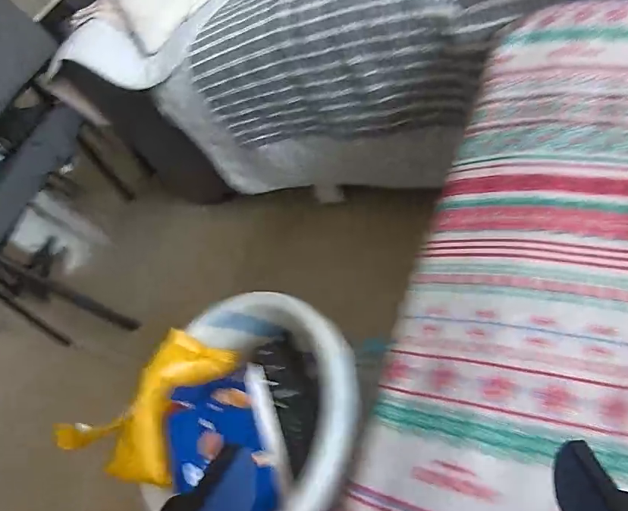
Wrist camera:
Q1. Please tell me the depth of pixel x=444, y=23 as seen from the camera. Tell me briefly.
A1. About 0.419m.

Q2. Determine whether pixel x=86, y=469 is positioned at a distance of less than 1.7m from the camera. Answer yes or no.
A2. Yes.

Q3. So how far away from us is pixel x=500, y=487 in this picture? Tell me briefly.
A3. Around 0.170m.

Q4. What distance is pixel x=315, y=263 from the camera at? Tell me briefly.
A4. Approximately 0.789m.

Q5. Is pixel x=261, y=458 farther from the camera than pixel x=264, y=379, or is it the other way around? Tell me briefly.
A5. My answer is pixel x=264, y=379.

